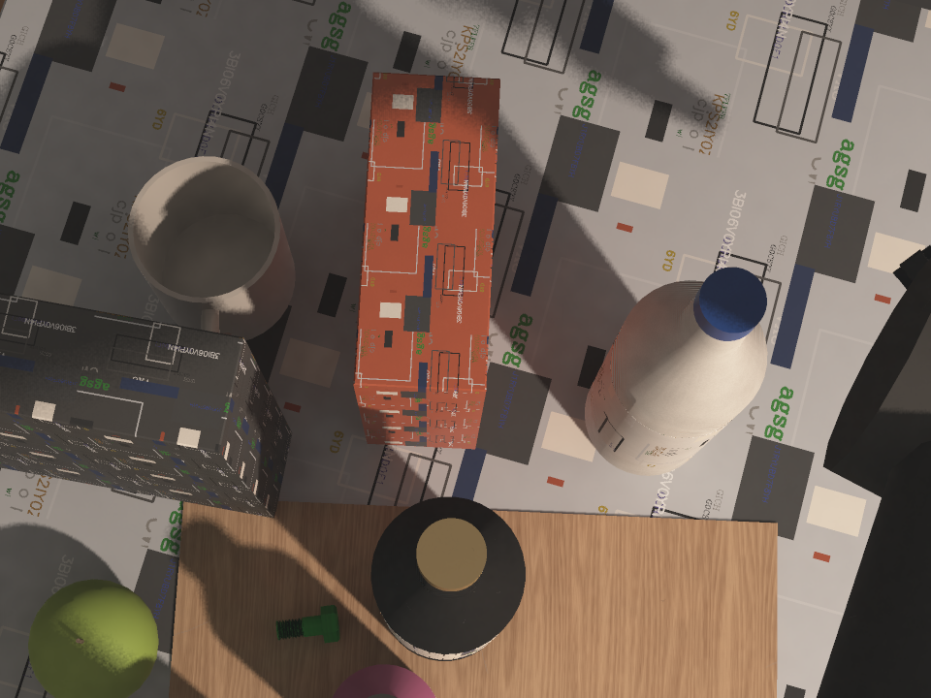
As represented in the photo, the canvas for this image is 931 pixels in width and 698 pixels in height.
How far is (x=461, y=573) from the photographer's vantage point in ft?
2.327

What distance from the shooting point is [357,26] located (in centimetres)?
108.1

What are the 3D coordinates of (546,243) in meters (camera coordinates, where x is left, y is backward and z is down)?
(-0.051, -1.054, -0.066)

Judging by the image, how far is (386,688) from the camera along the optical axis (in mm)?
884

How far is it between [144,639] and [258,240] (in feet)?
0.842

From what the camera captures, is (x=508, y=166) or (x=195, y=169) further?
(x=508, y=166)

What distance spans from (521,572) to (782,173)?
37.5 centimetres

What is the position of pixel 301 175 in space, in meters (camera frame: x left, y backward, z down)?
(0.104, -1.060, -0.109)

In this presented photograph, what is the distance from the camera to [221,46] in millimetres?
1076

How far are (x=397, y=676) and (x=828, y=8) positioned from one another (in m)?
0.519

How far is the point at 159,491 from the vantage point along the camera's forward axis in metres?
0.974

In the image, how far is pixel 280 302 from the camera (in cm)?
101.7

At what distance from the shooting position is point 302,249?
1.050 m

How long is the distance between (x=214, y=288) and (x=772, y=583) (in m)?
0.385

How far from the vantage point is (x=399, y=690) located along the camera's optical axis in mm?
885

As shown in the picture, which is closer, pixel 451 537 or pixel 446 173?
pixel 451 537

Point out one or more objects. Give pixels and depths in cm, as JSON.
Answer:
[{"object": "bolt", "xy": [312, 625], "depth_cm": 98.5}, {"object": "bottle", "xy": [679, 371], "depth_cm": 81.0}]

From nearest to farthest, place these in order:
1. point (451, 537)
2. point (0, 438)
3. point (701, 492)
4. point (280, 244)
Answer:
point (451, 537)
point (0, 438)
point (280, 244)
point (701, 492)
